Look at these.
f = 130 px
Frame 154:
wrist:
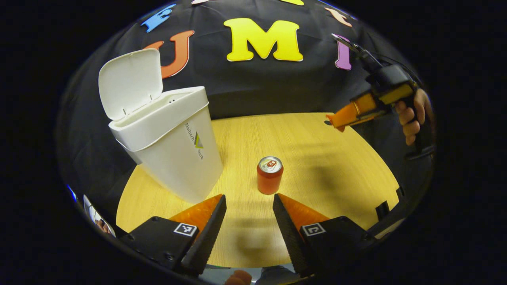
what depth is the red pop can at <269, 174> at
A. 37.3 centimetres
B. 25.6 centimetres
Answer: B. 25.6 centimetres
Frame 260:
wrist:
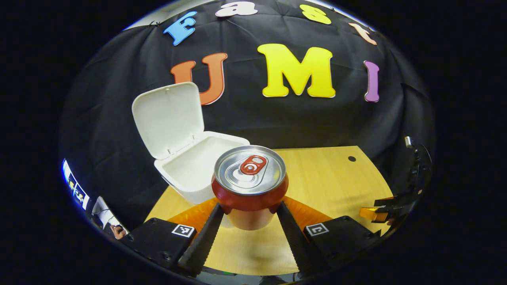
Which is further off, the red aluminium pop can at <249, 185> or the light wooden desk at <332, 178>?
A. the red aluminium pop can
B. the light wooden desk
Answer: B. the light wooden desk
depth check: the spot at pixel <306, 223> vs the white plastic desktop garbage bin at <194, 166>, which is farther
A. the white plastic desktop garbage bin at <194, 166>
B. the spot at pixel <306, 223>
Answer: A. the white plastic desktop garbage bin at <194, 166>
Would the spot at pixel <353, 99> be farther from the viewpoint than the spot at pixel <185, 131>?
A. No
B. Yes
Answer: B. Yes
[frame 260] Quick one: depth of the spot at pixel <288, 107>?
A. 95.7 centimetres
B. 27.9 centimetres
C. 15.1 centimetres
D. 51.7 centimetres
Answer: D. 51.7 centimetres
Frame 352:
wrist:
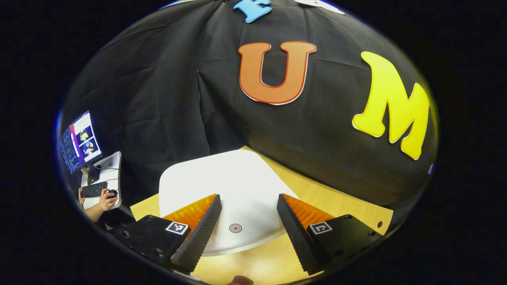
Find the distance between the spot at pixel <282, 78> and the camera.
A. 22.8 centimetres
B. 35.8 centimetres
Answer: B. 35.8 centimetres
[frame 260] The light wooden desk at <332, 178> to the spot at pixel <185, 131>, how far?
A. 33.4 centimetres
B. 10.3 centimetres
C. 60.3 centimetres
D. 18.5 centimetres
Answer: C. 60.3 centimetres
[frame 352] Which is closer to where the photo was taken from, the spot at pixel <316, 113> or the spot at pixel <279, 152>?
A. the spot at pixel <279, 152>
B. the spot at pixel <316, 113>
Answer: B. the spot at pixel <316, 113>
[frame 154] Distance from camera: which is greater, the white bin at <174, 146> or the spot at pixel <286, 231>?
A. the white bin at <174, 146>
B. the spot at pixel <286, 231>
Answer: A. the white bin at <174, 146>
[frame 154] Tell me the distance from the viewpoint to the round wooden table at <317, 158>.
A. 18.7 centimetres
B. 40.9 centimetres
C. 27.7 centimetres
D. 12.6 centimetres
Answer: B. 40.9 centimetres
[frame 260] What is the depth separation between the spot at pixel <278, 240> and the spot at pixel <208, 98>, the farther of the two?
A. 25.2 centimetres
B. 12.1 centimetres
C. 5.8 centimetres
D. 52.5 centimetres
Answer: A. 25.2 centimetres
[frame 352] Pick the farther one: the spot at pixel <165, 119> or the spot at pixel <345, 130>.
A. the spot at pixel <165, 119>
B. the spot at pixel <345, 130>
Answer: A. the spot at pixel <165, 119>
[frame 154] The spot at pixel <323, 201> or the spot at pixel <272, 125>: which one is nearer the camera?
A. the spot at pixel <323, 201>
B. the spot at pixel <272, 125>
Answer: A. the spot at pixel <323, 201>
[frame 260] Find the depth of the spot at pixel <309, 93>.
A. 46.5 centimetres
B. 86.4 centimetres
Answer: A. 46.5 centimetres
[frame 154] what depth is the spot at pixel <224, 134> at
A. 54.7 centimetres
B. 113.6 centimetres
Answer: A. 54.7 centimetres
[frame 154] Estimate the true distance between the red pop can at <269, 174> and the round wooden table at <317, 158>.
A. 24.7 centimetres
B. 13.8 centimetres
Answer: A. 24.7 centimetres
